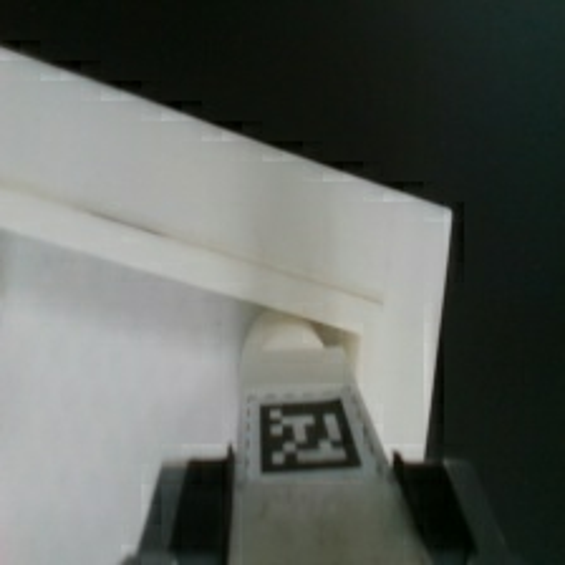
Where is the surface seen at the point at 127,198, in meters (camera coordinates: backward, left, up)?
(-0.117, 0.047, 0.013)

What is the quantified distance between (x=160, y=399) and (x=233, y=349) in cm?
2.9

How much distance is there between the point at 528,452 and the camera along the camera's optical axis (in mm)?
174

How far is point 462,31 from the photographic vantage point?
0.157m

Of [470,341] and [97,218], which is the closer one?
[97,218]

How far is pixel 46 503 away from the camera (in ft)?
0.477

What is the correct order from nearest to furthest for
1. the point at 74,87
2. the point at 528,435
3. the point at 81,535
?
1. the point at 74,87
2. the point at 81,535
3. the point at 528,435

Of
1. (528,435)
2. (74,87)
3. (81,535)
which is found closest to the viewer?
(74,87)

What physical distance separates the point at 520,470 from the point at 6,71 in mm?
207

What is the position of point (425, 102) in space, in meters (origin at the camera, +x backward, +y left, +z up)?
(-0.157, -0.054, 0.039)

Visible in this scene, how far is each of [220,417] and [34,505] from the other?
6.9cm

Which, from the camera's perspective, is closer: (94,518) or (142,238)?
(142,238)

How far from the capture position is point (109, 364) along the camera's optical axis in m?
0.145

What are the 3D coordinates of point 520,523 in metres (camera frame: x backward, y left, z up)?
(-0.176, -0.103, -0.061)

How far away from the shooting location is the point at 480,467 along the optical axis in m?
0.172

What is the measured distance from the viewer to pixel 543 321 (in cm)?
17.1

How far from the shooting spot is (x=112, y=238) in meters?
0.117

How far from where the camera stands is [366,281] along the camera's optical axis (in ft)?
0.423

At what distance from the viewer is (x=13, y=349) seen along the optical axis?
5.51 inches

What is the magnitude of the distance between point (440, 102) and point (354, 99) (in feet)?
0.115

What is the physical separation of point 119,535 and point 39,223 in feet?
0.241

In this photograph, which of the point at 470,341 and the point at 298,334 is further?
the point at 470,341
